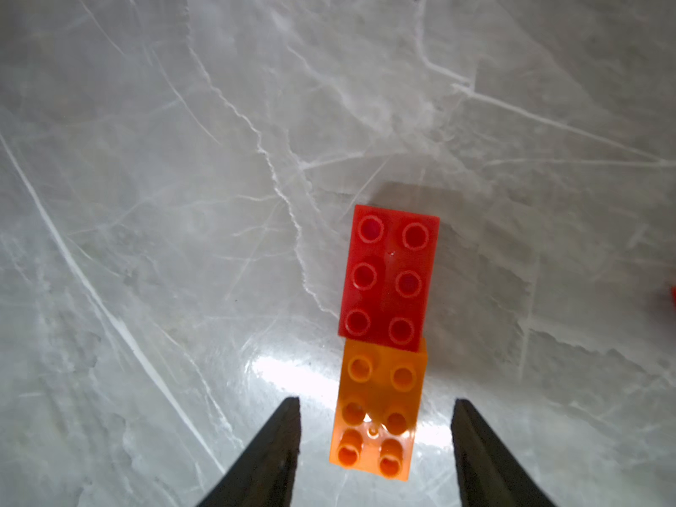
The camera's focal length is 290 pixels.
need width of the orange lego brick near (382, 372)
3.1 centimeters.
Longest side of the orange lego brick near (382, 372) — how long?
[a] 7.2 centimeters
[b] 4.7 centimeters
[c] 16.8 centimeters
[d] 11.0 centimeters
[b]
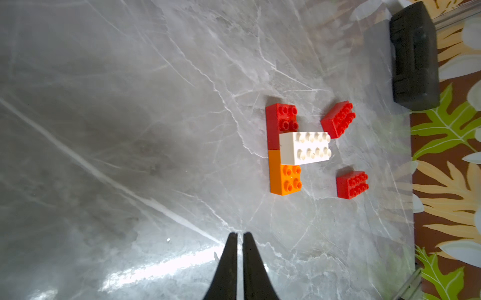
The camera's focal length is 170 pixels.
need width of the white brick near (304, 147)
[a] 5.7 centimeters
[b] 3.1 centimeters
[b]
